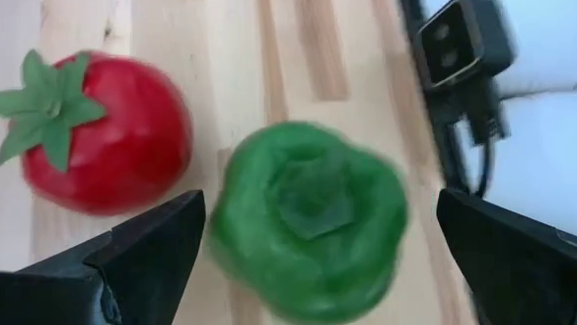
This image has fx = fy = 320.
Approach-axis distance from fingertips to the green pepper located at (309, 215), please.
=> Around 0.011 meters
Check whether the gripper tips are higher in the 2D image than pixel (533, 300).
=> Yes
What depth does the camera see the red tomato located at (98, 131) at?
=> Around 0.112 meters
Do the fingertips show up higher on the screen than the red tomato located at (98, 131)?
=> No
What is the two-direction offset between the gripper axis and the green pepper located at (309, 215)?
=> Left: 0.004 meters and down: 0.010 meters
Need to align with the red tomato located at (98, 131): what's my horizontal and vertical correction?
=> Left: 0.078 meters and up: 0.023 meters
